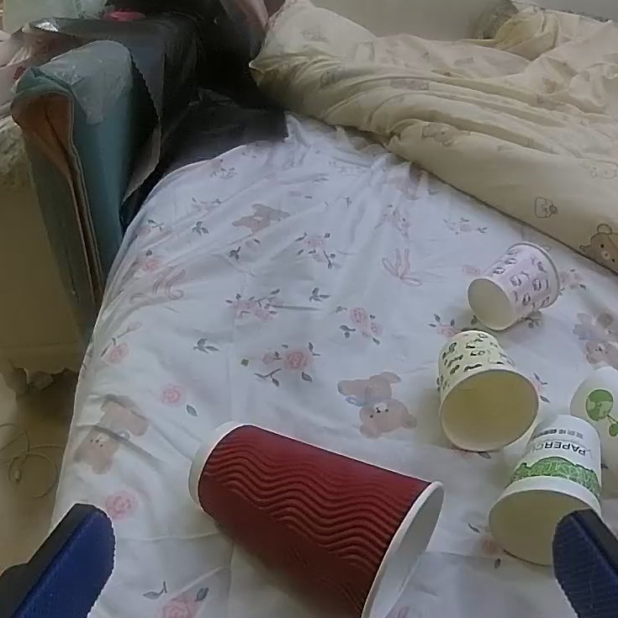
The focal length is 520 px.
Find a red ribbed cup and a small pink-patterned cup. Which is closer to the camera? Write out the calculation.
Red ribbed cup: pixel (350, 527), depth ≈ 23.1 cm
Small pink-patterned cup: pixel (518, 284), depth ≈ 43.5 cm
Compare the depths: 23.1 < 43.5
Closer: red ribbed cup
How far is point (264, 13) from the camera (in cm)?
101.0
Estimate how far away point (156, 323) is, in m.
0.413
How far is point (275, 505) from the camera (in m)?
0.252
